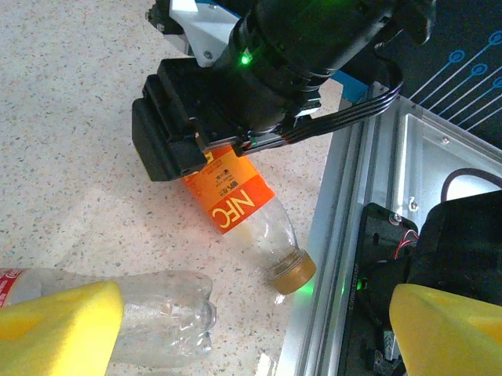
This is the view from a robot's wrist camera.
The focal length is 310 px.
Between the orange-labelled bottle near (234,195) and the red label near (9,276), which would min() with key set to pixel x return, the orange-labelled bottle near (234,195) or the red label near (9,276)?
the red label
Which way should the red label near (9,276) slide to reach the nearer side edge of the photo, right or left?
left
